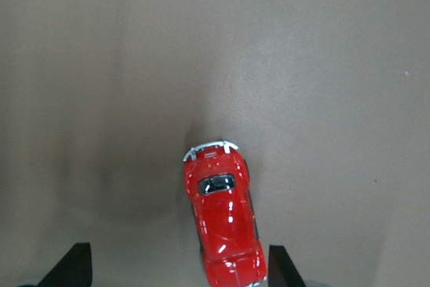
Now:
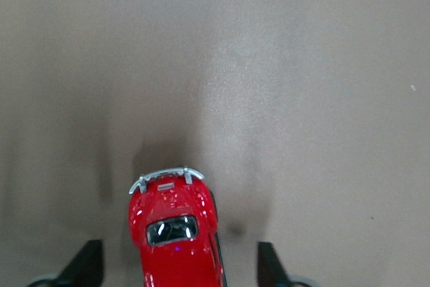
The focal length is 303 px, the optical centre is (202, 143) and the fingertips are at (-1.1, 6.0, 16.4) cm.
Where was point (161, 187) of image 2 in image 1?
[207, 155]
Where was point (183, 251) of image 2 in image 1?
[225, 200]
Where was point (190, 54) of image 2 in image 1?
[225, 56]
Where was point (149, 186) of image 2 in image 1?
[198, 155]
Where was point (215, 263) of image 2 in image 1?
[248, 210]
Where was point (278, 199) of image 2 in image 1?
[296, 165]
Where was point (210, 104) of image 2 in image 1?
[242, 93]
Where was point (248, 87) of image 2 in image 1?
[271, 79]
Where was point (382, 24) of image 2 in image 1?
[378, 23]
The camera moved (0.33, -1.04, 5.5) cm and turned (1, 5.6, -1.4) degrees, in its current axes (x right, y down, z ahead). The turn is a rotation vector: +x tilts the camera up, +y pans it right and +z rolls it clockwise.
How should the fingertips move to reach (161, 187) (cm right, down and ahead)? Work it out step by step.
In image 1: (207, 155)
Lens distortion: small
Corrected for the turn = (207, 155) rotated by (-1, -5.6, 1.4) degrees = (177, 160)
Parallax in y = 160 − 187 = -27 px
Pixels from centre = 160 − 143 = 17 px
Depth = (focal length × move down − pixels from centre × move ahead) ÷ parallax = (303 × (-1.04) − 17 × 5.5) ÷ (-27) = (-315.12 − 93.5) ÷ (-27) = -408.62 ÷ (-27) = 15.1 cm
Right of the camera = (x − centre x) × depth ÷ focal length = (161 − 202) × 15.1 ÷ 303 = -2.0 cm
Down from the camera = (y − centre y) × depth ÷ focal length = (187 − 143) × 15.1 ÷ 303 = 2.2 cm
Offset = (right, down, depth) − fingertips = (-2.0, 2.2, 15.1) − (-1.1, 6.0, 16.4) = (-0.9, -3.8, -1.3) cm
Between the fingers? no
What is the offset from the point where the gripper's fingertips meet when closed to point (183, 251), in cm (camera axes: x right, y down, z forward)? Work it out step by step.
In image 1: (225, 200)
Lens distortion: small
Corrected for the turn = (225, 200) rotated by (-1, -5.6, 1.4) degrees = (194, 206)
Parallax in y = 206 − 251 = -45 px
Pixels from centre = 206 − 143 = 63 px
Depth = (focal length × move down − pixels from centre × move ahead) ÷ parallax = (303 × (-1.04) − 63 × 5.5) ÷ (-45) = (-315.12 − 346.5) ÷ (-45) = -661.62 ÷ (-45) = 14.7 cm
Right of the camera = (x − centre x) × depth ÷ focal length = (183 − 202) × 14.7 ÷ 303 = -0.9 cm
Down from the camera = (y − centre y) × depth ÷ focal length = (251 − 143) × 14.7 ÷ 303 = 5.2 cm
Offset = (right, down, depth) − fingertips = (-0.9, 5.2, 14.7) − (-1.1, 6.0, 16.4) = (0.2, -0.8, -1.7) cm
Between the fingers? yes
